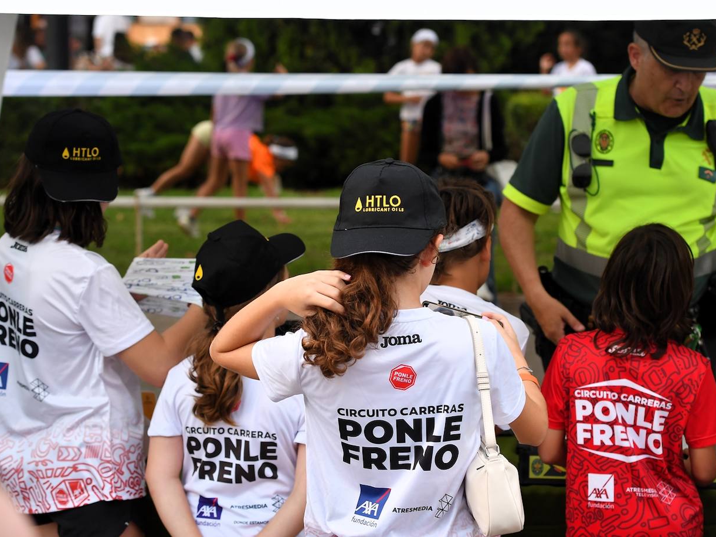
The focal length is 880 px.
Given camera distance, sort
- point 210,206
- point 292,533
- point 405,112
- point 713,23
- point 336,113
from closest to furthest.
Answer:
point 292,533 < point 713,23 < point 210,206 < point 405,112 < point 336,113

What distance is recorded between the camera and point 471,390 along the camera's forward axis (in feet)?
6.46

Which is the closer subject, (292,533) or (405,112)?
(292,533)

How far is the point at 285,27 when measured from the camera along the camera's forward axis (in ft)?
41.2

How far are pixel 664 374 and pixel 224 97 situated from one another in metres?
6.92

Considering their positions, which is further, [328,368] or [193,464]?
[193,464]

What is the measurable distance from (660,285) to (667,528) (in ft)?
2.36

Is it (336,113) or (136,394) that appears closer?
(136,394)

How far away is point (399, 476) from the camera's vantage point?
2024mm

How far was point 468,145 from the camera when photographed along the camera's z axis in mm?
6812

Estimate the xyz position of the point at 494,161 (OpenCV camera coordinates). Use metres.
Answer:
(1.07, -0.83, 6.86)

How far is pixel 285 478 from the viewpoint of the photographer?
2.54 metres

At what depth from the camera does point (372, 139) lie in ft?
40.3

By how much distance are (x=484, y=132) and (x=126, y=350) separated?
15.3ft

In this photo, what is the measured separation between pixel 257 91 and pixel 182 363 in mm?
3529

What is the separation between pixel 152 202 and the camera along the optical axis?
21.8 ft

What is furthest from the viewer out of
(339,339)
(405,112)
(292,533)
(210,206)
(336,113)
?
(336,113)

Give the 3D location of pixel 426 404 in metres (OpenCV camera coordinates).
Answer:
(0.15, 0.30, 1.96)

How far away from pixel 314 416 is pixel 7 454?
4.00 feet

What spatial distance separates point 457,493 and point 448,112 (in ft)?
16.7

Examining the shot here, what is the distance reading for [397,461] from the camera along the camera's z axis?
2013 millimetres

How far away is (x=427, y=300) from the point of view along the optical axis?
262cm

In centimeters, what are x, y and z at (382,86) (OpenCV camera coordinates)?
(16, -120, 578)
